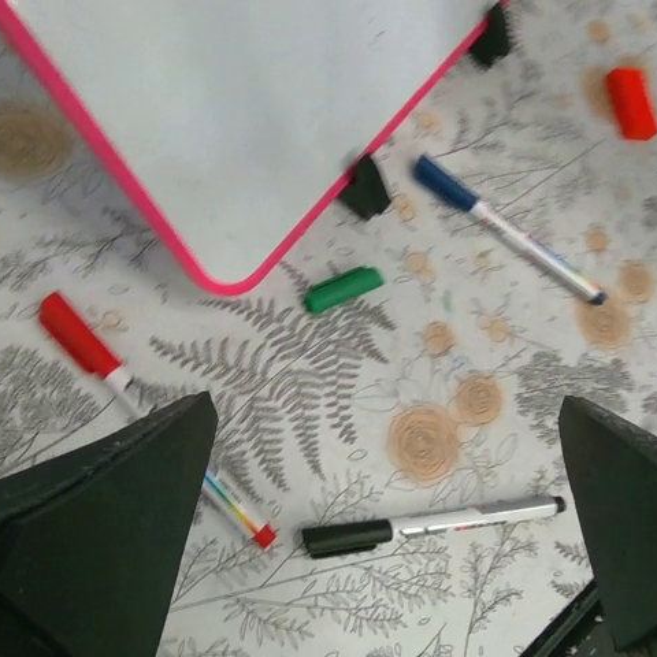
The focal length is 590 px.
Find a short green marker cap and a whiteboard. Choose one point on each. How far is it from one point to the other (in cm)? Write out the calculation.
Short green marker cap: at (352, 284), depth: about 29.8 cm
Whiteboard: at (226, 96), depth: about 22.9 cm
Gap across the image: about 8.1 cm
Depth gap = 29.8 - 22.9 = 6.9 cm
Straight-line distance = sqrt(gap across the image^2 + depth gap^2) = sqrt(8.1^2 + 6.9^2) = 10.6 cm
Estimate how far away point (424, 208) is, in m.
0.34
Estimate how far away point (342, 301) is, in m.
0.30
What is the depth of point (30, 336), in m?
0.25
